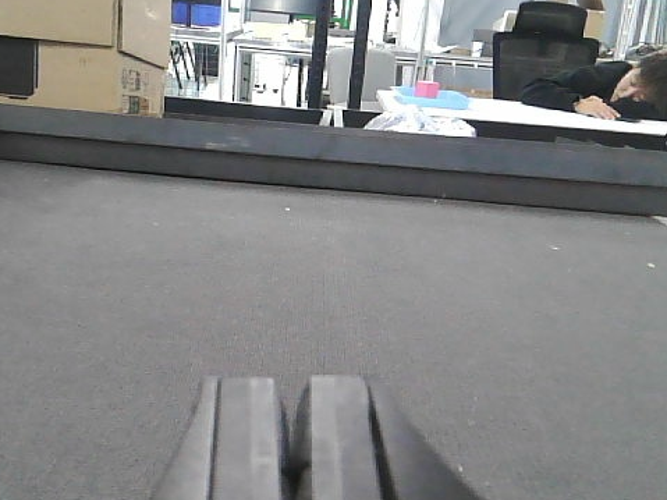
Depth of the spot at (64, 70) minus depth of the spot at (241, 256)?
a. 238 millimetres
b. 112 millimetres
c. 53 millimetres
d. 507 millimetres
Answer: a.
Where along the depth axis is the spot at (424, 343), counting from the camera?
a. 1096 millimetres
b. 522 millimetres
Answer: b.
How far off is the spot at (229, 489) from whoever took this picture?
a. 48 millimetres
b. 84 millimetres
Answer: b.
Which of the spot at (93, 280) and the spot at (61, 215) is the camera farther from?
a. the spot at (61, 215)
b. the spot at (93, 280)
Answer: a.
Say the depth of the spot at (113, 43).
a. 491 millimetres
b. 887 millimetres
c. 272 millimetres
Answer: b.
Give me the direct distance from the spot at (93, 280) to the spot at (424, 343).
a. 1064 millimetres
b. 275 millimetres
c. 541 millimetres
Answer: b.
